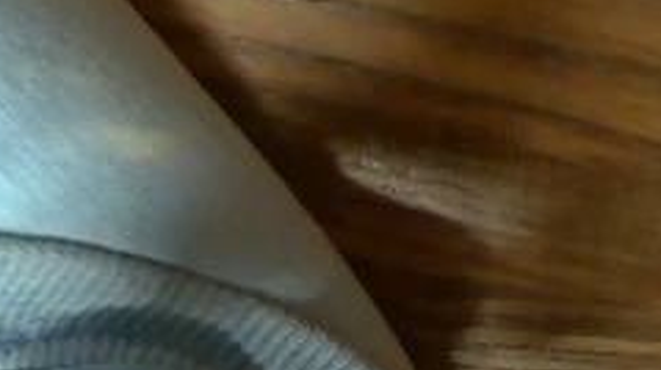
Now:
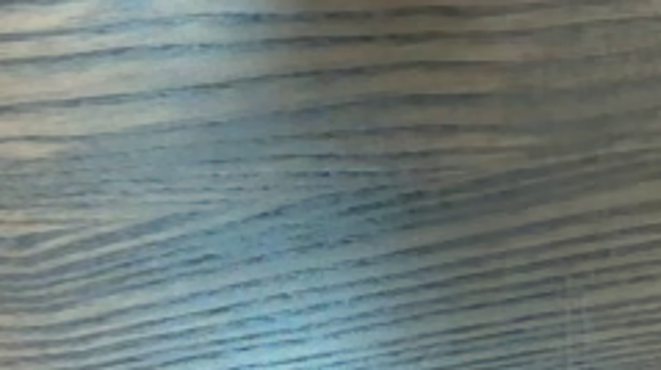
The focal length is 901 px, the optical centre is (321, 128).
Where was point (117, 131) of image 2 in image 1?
out of view
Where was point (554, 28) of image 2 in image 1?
out of view
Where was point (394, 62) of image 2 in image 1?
out of view
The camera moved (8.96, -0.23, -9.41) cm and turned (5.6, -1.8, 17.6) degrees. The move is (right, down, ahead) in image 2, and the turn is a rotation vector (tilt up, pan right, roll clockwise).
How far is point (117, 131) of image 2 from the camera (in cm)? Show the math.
In image 1: out of view, so can't triangulate
Depth by eye ≈ 18.8 cm
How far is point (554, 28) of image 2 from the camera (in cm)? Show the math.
In image 1: out of view, so can't triangulate
Depth by eye ≈ 17.8 cm
